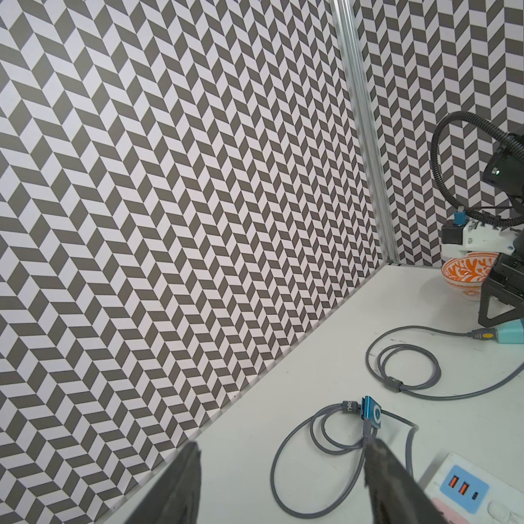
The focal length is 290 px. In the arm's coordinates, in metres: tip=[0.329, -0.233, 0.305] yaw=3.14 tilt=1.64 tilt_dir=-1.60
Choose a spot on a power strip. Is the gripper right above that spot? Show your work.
Power strip: pixel (472, 497)
Going straight down, the gripper lands: below the picture
Error right in the picture ≈ 0.114 m
Error up in the picture ≈ 0.131 m
Picture right, in the arm's axes = (cos(yaw), sin(yaw)) = (cos(3.14), sin(3.14)) = (-1.000, 0.002)
Picture up, in the arm's axes = (-sin(yaw), cos(yaw)) = (-0.002, -1.000)
Move = error right × picture right + error up × picture up = 0.114 × (-1.000, 0.002) + 0.131 × (-0.002, -1.000) = (-0.114, -0.131) m
New position = tip + move = (0.329, -0.233) + (-0.114, -0.131) = (0.215, -0.364) m
Length of the move = √((-0.114)² + (-0.131)²) = 0.174 m
Lined up (within 0.02 m)? 0.174 ≥ 0.02, so no
